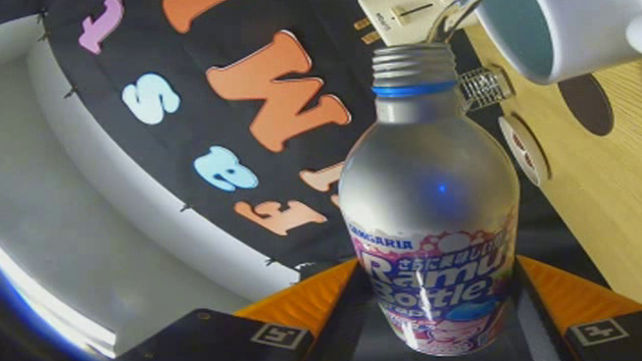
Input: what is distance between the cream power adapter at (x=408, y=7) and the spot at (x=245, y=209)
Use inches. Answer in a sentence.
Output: Measured point to point, the cream power adapter at (x=408, y=7) and the spot at (x=245, y=209) are 46.4 in apart.
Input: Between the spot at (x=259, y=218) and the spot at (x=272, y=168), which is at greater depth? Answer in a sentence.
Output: Looking at the spot at (x=259, y=218) and the spot at (x=272, y=168), the one further back is the spot at (x=259, y=218).
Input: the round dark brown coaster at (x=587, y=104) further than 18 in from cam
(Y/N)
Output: N
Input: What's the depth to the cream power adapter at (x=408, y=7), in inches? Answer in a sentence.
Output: Measured from the camera, the cream power adapter at (x=408, y=7) is 16.3 in away.
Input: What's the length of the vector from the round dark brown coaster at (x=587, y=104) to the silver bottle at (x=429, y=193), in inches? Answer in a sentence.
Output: Taking depth into account, the round dark brown coaster at (x=587, y=104) and the silver bottle at (x=429, y=193) are 10.5 in apart.
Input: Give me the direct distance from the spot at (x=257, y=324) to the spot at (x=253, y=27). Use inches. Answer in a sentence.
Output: A straight line from the spot at (x=257, y=324) to the spot at (x=253, y=27) would be 33.5 in long.
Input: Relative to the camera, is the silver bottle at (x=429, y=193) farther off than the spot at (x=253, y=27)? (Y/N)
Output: N
